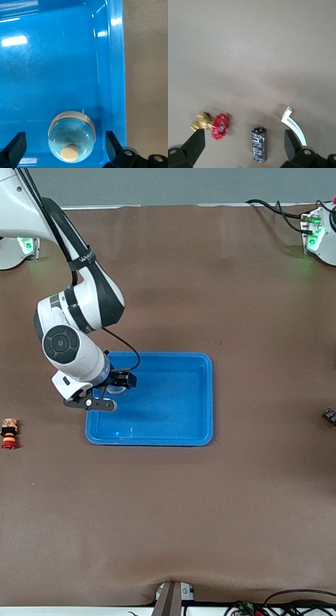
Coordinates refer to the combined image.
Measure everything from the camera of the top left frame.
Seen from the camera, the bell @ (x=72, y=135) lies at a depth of 16 centimeters.
